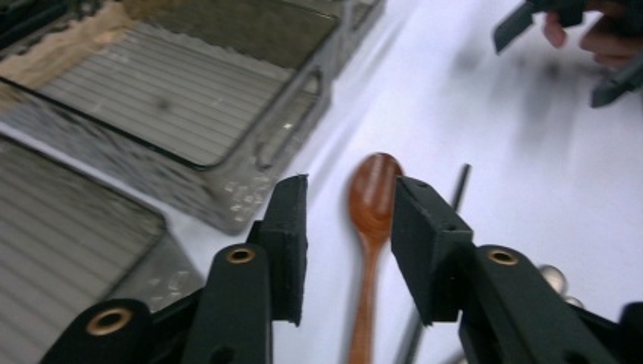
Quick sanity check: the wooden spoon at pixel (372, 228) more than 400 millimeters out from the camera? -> no
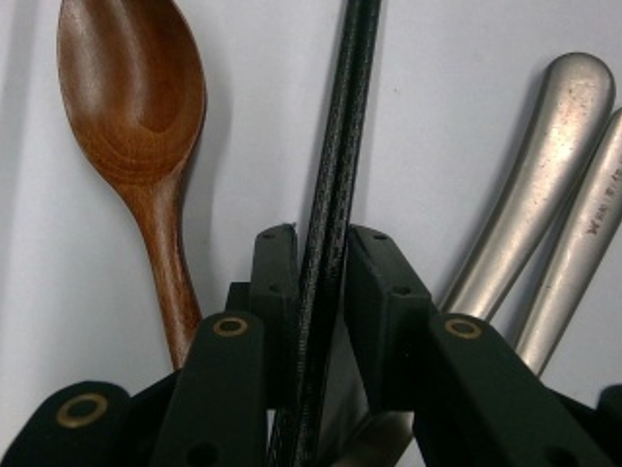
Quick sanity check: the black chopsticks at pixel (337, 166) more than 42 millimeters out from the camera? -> yes
